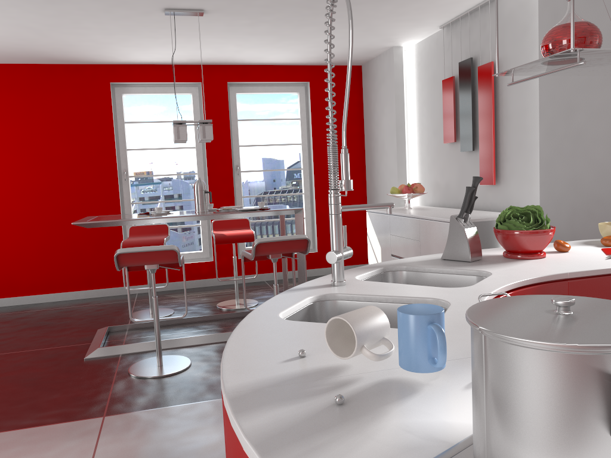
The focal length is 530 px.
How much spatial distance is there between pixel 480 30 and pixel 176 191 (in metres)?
3.73

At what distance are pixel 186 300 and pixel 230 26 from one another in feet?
8.14

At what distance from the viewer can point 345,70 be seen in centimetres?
656

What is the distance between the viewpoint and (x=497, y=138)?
173 inches

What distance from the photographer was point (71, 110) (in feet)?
19.1

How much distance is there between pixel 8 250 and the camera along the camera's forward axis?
5.76 meters

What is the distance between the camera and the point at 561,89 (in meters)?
3.36

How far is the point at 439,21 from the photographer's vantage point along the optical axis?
4.85m

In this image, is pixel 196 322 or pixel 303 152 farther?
pixel 303 152

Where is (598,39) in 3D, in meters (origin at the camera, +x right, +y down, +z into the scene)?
(1.08, -0.70, 1.94)

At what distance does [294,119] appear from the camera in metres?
6.57

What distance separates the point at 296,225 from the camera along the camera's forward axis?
4253 millimetres

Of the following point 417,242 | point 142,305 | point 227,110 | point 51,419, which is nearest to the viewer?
point 51,419

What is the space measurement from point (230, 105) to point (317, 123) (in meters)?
1.09

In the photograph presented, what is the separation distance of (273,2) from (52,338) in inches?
129

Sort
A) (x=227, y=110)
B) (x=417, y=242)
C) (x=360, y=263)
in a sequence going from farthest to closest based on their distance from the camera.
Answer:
1. (x=360, y=263)
2. (x=227, y=110)
3. (x=417, y=242)

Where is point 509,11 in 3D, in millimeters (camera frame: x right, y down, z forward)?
(1587, -1694, 4121)

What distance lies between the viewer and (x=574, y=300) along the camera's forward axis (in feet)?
1.73

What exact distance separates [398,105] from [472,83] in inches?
49.5

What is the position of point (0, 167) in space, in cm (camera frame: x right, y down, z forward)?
(-328, -66, 568)

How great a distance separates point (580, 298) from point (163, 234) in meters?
4.91

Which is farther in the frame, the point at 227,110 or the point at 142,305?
the point at 227,110
